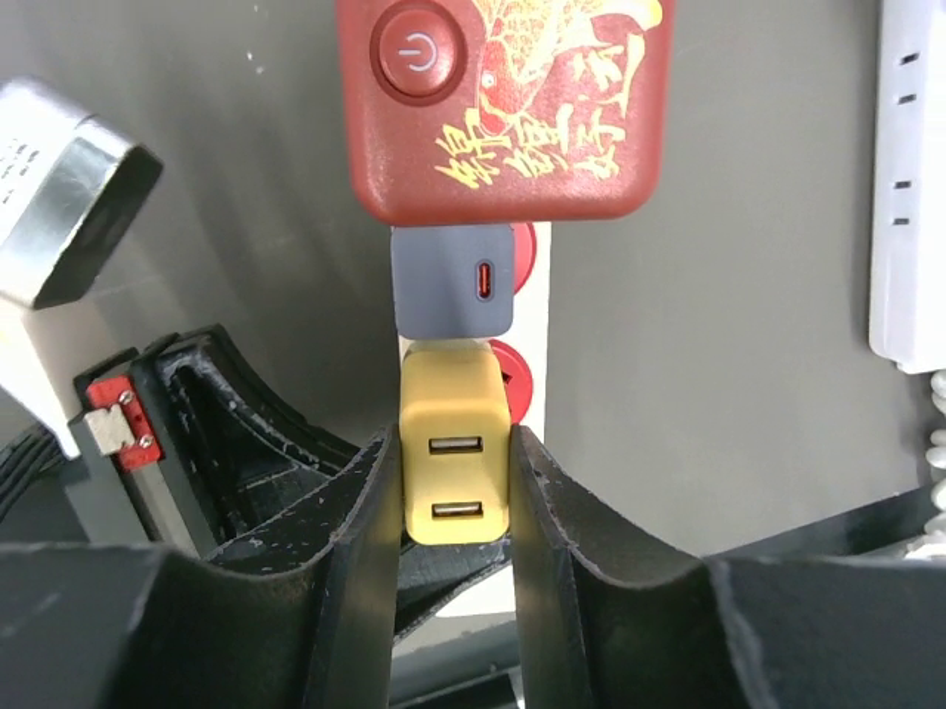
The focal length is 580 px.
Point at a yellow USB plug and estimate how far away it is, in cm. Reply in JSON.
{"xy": [454, 412], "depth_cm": 13.1}
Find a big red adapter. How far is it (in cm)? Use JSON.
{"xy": [494, 110], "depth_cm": 10.2}
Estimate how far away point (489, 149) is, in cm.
10.4
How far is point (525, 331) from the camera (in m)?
0.17
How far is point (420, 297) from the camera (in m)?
0.14
